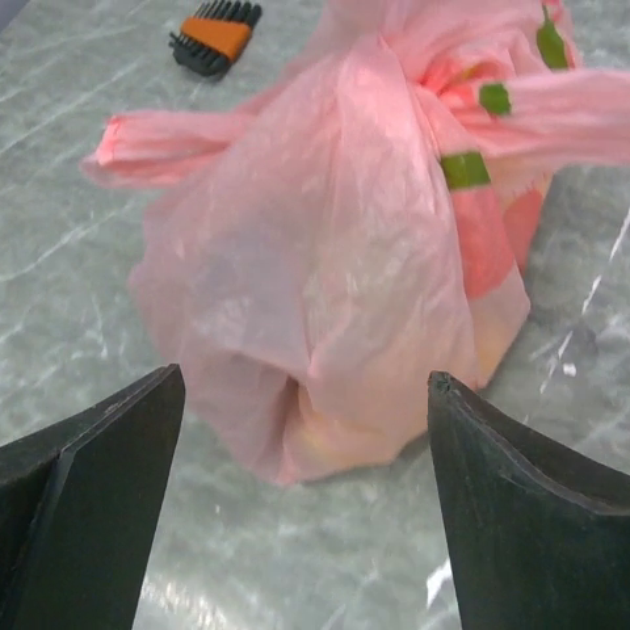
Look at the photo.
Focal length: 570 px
Query: Is 'go right' good advice for getting the gripper to the black-and-orange brush at x=209, y=42, judging by the camera view?
Result: no
Query: Pushing the black-and-orange brush at x=209, y=42 from its left side in the image, would it travel toward the middle or the edge of the photo?
Result: the middle
